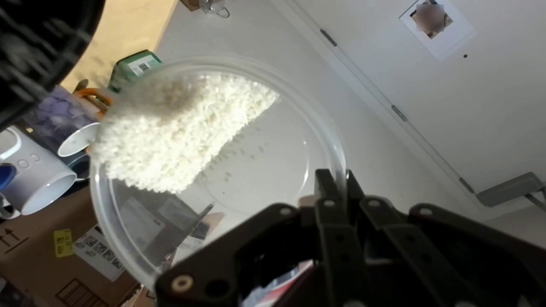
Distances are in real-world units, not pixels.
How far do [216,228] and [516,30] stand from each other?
1.991 meters

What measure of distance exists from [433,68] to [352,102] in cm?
54.3

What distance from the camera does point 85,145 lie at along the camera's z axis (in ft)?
1.766

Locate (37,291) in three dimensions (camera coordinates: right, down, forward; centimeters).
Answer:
(-39.0, 22.5, 51.5)

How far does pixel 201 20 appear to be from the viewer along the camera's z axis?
1.708m

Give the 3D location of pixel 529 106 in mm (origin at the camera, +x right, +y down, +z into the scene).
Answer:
(1453, -270, 1794)

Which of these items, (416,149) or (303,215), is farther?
(416,149)

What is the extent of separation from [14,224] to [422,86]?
83.74 inches

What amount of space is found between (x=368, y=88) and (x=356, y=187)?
7.287ft

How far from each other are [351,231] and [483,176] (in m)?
2.568

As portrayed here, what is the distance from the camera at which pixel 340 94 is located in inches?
86.00

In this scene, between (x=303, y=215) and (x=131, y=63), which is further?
(x=131, y=63)

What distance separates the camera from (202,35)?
1.664 m

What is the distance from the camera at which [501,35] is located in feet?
5.373

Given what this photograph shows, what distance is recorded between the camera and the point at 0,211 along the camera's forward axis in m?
0.496

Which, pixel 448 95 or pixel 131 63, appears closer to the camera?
pixel 131 63

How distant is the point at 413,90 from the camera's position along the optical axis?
2081mm

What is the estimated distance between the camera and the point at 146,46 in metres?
0.645

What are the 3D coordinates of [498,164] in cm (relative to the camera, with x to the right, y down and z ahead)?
(150.2, 7.3, 211.6)

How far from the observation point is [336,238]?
97 mm

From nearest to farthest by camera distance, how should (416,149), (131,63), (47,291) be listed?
(47,291), (131,63), (416,149)

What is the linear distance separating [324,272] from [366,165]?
6.538ft

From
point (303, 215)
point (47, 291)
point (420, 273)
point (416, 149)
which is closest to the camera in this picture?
point (420, 273)
